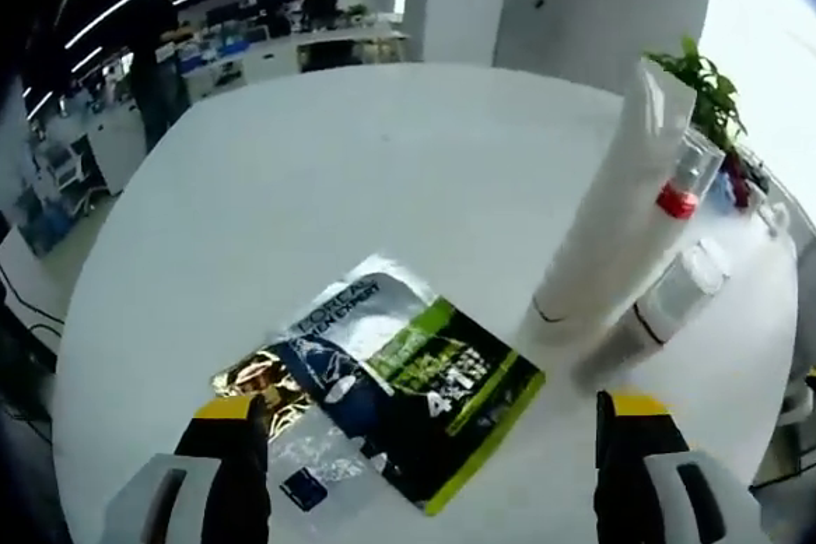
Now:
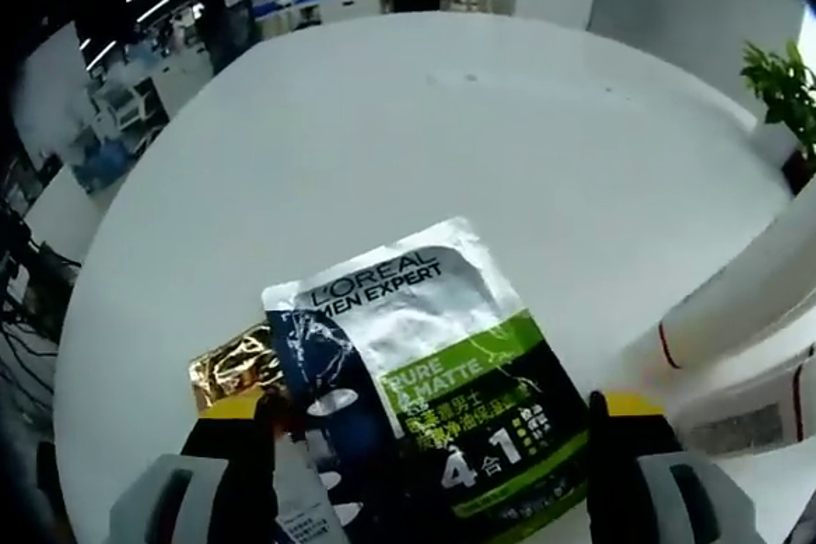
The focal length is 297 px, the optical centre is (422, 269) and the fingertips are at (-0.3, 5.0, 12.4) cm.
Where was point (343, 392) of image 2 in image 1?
[345, 380]
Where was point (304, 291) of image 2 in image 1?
[292, 325]
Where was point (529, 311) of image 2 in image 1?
[443, 296]
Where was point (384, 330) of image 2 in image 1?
[356, 333]
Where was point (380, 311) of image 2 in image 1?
[349, 322]
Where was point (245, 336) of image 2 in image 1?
[256, 353]
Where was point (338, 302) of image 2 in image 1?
[319, 325]
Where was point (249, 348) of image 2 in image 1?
[261, 361]
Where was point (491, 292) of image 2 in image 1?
[415, 292]
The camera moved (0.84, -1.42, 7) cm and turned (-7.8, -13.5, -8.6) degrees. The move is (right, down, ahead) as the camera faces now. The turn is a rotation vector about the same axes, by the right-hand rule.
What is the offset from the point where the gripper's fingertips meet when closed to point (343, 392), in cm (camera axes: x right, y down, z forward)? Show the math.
Match in image 1: (345, 380)
Lens distortion: small
With the camera's turn undone = (345, 380) rotated by (7.8, 13.5, 8.6) degrees = (406, 326)
Parallax in y = 326 - 392 = -66 px
Pixels from centre = 326 - 269 = 57 px
Depth = (focal length * move down - pixels from centre * move ahead) / parallax = (297 * (-1.42) - 57 * 7) / (-66) = (-421.74 - 399) / (-66) = -820.74 / (-66) = 12.4 cm
Right of the camera ~ -3.6 cm
Down from the camera ~ 5.6 cm
Offset = (right, down, depth) - fingertips = (-3.6, 5.6, 12.4) - (-0.3, 5.0, 12.4) = (-3.3, 0.6, 0.0) cm
Between the fingers? maybe
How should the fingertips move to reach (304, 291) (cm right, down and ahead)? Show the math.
Match in image 1: (292, 325)
Lens distortion: too large to triangulate
Estimated depth ~ 14.7 cm
Right of the camera ~ -6.2 cm
Down from the camera ~ 1.1 cm
Offset = (right, down, depth) - fingertips = (-6.2, 1.1, 14.7) - (-0.3, 5.0, 12.4) = (-5.9, -3.9, 2.3) cm
Between the fingers? no
